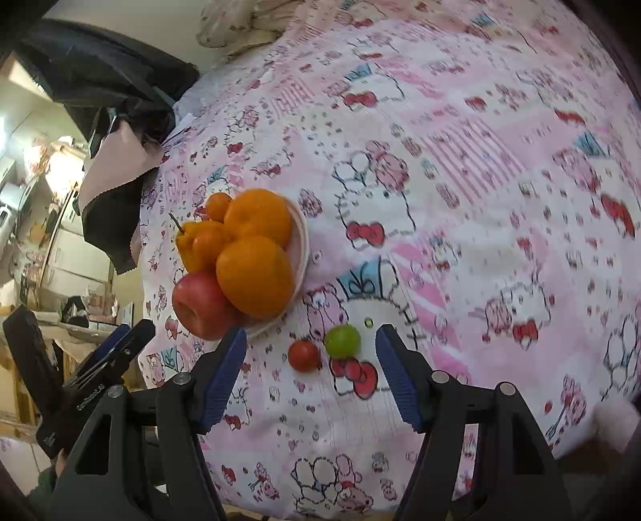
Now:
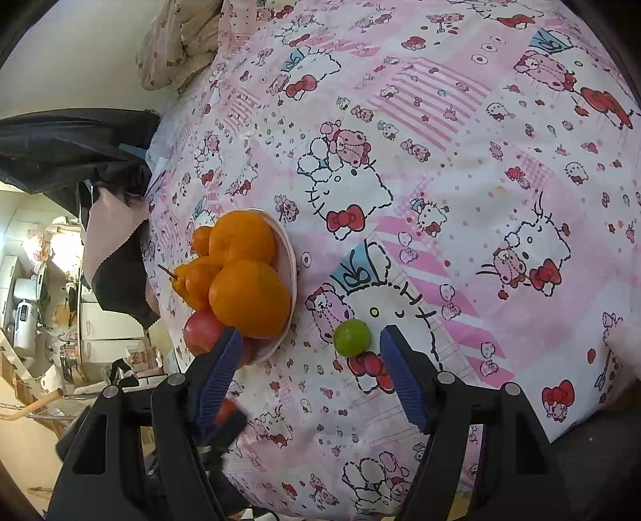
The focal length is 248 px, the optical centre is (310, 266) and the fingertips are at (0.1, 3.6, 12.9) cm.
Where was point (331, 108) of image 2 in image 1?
[383, 130]
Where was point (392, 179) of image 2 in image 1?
[419, 213]
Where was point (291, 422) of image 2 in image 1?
[253, 406]
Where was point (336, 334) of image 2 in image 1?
[329, 333]
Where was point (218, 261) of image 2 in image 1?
[232, 230]
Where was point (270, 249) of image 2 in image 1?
[284, 236]
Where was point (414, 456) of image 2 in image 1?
[371, 463]
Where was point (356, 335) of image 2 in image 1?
[347, 339]
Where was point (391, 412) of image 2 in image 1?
[359, 418]
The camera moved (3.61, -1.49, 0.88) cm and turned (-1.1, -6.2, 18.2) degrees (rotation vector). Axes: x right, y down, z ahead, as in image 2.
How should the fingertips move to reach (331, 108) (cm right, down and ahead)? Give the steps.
Same point in image 1: (383, 130)
Lens distortion: significant, but it mostly cancels in the depth
Corrected for the turn = (383, 130) rotated by (1.1, 6.2, -18.2) degrees = (364, 99)
Shift in x = 364 − 331 = 33 px
Pixels from centre = 364 − 310 = 54 px
Depth = (focal length × move right − pixels from centre × move ahead) ÷ shift = (248 × 3.61 − 54 × 0.88) ÷ 33 = (895.28 − 47.52) ÷ 33 = 847.76 ÷ 33 = 25.7 cm
Right of the camera ≈ 2.6 cm
Down from the camera ≈ -19.3 cm
Offset = (right, down, depth) − fingertips = (2.6, -19.3, 25.7) − (0.1, 3.6, 12.9) = (2.5, -22.9, 12.8) cm
Between the fingers? no
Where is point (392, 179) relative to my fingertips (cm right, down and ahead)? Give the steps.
Same point in image 1: (419, 213)
Lens distortion: too large to triangulate
Estimated depth ≈ 20.3 cm
Right of the camera ≈ 7.3 cm
Down from the camera ≈ -7.7 cm
Offset = (right, down, depth) − fingertips = (7.3, -7.7, 20.3) − (0.1, 3.6, 12.9) = (7.2, -11.3, 7.4) cm
Between the fingers? no
